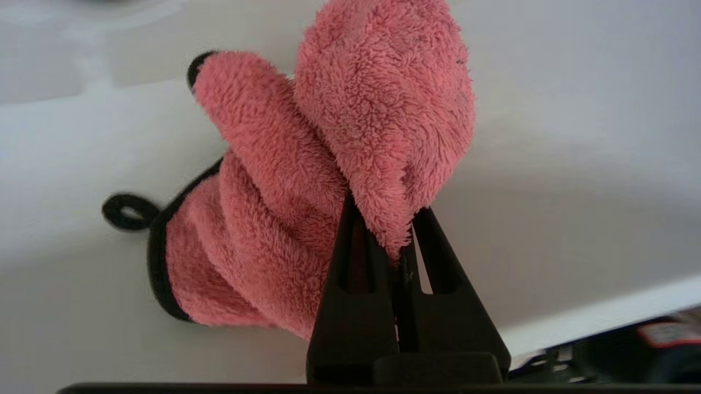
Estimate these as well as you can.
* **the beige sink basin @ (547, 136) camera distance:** 8.4 in.
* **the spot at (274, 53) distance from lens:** 8.7 in.
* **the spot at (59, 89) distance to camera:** 8.3 in.
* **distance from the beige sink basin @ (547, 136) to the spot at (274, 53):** 6.9 in.
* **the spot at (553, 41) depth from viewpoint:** 8.1 in.
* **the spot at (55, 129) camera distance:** 8.4 in.
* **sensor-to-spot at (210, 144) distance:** 8.9 in.
